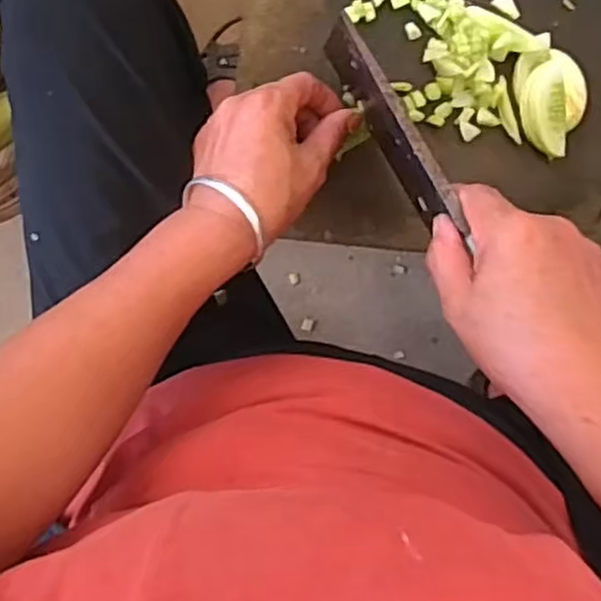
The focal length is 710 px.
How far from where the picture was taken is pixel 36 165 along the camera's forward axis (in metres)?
0.419

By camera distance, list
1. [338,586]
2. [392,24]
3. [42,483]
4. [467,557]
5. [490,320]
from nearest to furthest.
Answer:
[338,586] → [467,557] → [42,483] → [490,320] → [392,24]

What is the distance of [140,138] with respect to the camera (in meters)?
0.418

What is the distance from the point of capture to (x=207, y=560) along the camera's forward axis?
23.9cm

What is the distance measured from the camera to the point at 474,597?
24.8 centimetres

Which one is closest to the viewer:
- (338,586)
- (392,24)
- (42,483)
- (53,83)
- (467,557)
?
(338,586)

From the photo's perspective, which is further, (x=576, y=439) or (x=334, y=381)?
(x=334, y=381)

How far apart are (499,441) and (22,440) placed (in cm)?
26.3

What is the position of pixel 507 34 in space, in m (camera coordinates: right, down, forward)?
(0.137, -0.178, 0.474)

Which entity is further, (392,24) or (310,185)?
(392,24)

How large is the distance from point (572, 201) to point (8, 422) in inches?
15.01

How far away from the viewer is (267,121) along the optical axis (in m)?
0.406

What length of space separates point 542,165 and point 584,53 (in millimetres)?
82

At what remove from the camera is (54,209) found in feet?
1.392

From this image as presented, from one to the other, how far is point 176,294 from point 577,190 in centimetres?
28.7

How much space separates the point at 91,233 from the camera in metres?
0.420

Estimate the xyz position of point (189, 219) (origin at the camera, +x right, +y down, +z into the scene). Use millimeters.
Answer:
(-63, -47, 395)

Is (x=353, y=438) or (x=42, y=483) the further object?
(x=353, y=438)

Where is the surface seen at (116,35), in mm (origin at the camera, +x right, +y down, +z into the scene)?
(-111, -160, 402)

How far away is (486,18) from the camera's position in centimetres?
47.6

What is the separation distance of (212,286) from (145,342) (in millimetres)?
51

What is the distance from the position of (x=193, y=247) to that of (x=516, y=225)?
0.532ft

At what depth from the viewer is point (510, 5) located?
18.98 inches
